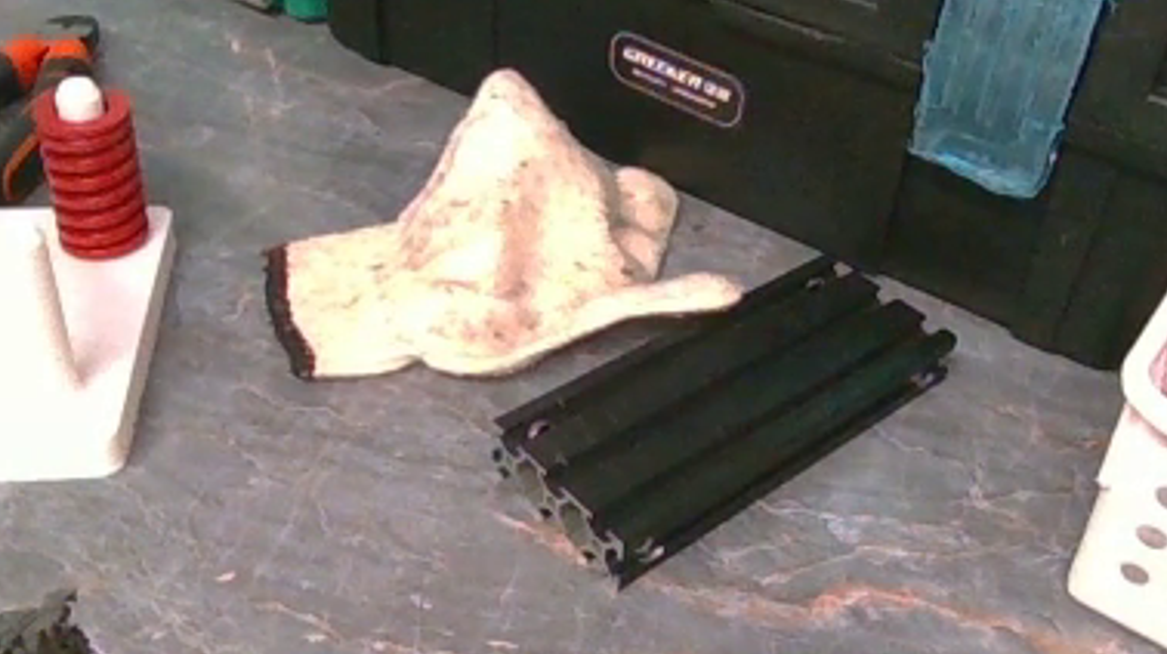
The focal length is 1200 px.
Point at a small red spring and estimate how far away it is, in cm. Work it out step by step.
Location: (91, 158)
Endpoints: (49, 181), (140, 165)
Span in pixels = sqrt((140 - 49)^2 + (181 - 165)^2) = 92 px
True span ≈ 2.8 cm
Depth = focal length * true span / span in pixels = 1200 * 2.8 / 92 = 36.5 cm
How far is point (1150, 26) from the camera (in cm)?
34.0
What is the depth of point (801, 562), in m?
0.34
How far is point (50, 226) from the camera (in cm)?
40.7
